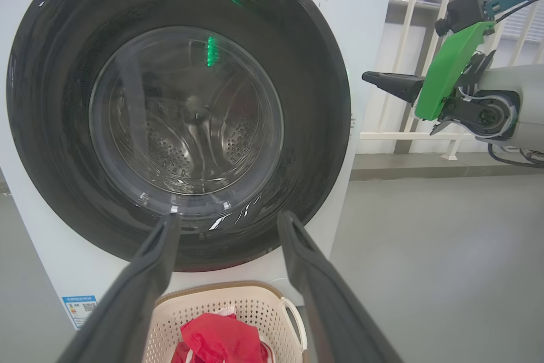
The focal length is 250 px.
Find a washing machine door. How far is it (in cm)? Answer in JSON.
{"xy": [50, 126], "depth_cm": 32.2}
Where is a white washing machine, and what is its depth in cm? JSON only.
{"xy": [368, 30], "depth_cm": 35.1}
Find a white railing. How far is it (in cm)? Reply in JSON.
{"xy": [418, 135], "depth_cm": 129.5}
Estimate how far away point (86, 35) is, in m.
0.28
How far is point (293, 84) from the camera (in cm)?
33.6
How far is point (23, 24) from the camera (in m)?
0.26
